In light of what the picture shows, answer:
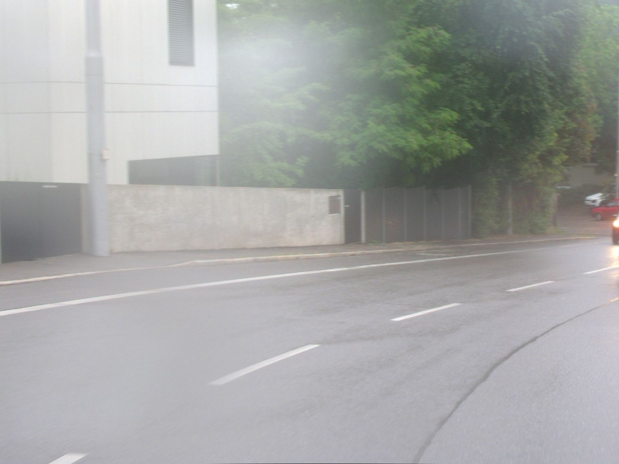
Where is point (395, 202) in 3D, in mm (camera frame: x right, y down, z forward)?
(2554, -855, 39113)

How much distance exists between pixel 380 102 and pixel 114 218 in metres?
14.6

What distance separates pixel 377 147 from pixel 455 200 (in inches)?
313

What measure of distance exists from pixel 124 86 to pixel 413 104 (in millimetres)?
11286

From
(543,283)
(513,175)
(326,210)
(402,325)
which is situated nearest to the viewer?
(402,325)

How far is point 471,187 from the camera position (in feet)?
150

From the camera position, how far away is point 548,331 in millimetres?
15916

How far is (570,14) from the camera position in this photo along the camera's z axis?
38.9m

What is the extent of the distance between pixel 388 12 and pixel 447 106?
346 centimetres

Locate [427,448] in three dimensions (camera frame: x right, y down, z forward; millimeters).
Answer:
(766, 1393, 8581)

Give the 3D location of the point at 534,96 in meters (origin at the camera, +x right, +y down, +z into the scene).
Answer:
(6.65, -3.97, 39.20)

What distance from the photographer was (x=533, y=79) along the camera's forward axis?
39.6 m

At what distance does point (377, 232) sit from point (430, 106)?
176 inches

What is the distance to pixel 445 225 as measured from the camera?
43116 mm

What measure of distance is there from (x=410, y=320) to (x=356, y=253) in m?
15.1

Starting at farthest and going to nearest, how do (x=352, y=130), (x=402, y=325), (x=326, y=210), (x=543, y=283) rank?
1. (x=352, y=130)
2. (x=326, y=210)
3. (x=543, y=283)
4. (x=402, y=325)

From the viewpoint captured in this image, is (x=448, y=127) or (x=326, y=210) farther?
(x=448, y=127)

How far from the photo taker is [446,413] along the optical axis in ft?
32.9

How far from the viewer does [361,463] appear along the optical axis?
798 centimetres

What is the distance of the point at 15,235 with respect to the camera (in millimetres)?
22309

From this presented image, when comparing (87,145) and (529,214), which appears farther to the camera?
(529,214)

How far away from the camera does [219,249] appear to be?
2902cm

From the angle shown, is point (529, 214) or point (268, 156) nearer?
point (268, 156)
